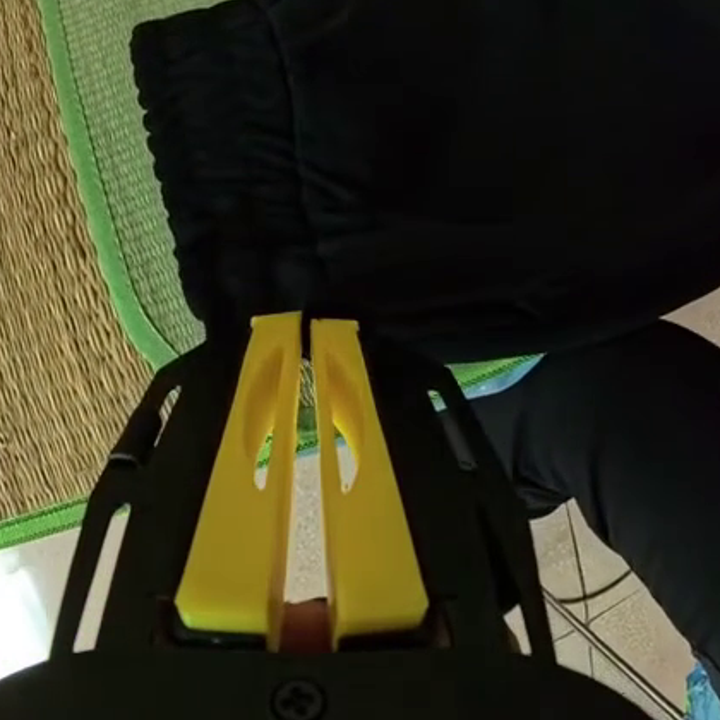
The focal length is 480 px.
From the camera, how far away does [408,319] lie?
258 mm

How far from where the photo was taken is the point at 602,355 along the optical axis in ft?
1.146

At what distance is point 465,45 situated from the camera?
0.831 ft

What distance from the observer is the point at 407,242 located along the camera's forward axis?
252 mm

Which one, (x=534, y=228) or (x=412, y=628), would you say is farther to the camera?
(x=534, y=228)

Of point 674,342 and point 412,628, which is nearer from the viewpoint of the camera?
point 412,628

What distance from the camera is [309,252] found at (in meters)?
0.241

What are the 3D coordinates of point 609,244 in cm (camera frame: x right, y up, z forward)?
(16.4, 7.2, 28.7)

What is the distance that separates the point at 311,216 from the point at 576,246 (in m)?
0.166

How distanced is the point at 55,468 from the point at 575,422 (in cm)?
36.0

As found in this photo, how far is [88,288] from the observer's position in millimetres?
255

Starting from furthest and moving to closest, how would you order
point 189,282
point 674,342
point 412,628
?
point 674,342
point 189,282
point 412,628

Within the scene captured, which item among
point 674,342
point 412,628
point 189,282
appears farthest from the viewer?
point 674,342

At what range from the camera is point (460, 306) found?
26.6cm

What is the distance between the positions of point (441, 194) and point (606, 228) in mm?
119

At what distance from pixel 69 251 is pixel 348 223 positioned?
0.170m

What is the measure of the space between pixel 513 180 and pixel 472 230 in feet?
0.144

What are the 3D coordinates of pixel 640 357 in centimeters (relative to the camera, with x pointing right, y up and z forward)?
(21.0, 0.0, 33.0)

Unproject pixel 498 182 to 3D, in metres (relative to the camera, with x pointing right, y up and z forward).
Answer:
(0.082, 0.102, 0.265)

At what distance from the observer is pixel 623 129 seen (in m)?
0.286

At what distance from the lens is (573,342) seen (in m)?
0.292

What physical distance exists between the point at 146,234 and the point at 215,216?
0.062m

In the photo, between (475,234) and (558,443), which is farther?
(558,443)
